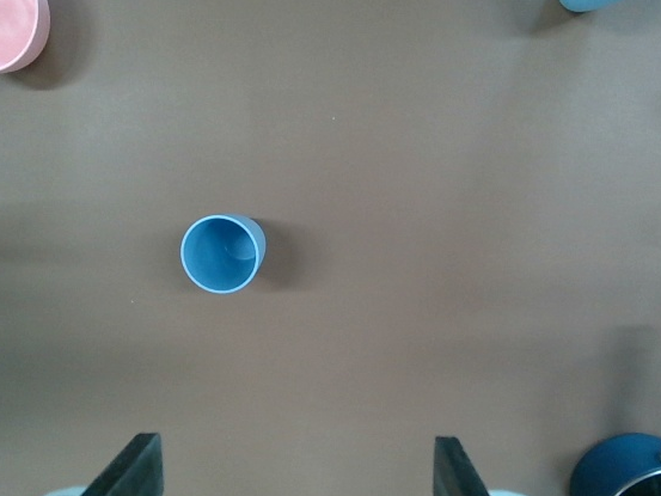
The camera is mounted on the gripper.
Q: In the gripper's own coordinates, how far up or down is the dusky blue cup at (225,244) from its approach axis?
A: 5.6 centimeters up
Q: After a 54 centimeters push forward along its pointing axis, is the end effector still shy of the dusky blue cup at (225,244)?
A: no
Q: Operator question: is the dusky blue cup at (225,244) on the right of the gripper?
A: no
